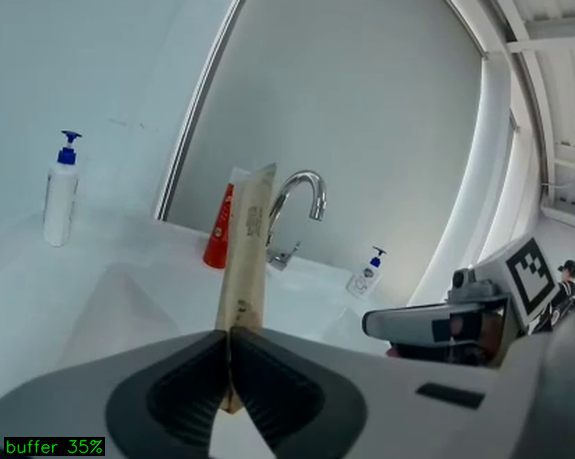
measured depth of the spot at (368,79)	0.722 m
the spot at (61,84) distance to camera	0.217 m
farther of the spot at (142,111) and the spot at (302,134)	The spot at (302,134)
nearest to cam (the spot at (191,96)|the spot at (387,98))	The spot at (191,96)
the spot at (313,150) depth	0.703 m
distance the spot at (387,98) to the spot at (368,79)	0.123 m
